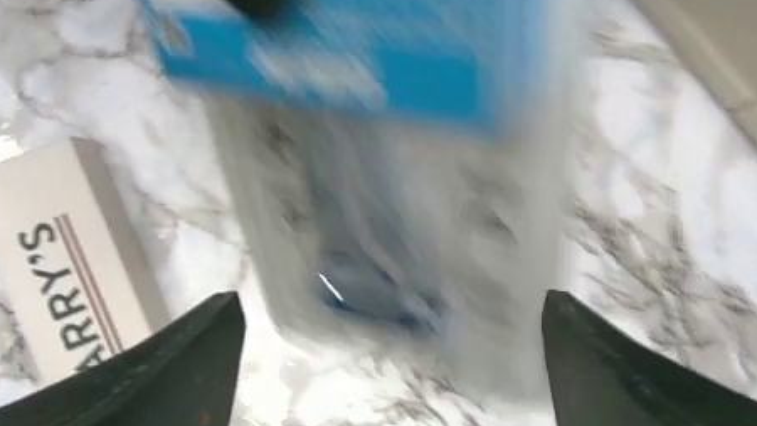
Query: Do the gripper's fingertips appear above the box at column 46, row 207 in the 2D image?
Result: no
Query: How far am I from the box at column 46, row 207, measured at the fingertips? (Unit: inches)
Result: 9.5
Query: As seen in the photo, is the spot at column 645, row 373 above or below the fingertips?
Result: below
